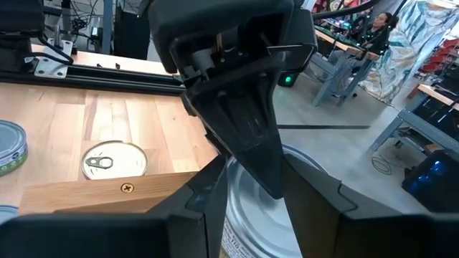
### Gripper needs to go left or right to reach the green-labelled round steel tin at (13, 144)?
Left

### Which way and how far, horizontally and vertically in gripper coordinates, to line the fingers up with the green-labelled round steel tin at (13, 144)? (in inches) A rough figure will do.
Left: 12 in, down: 3 in

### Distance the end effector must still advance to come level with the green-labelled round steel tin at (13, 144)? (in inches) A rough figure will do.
8 in

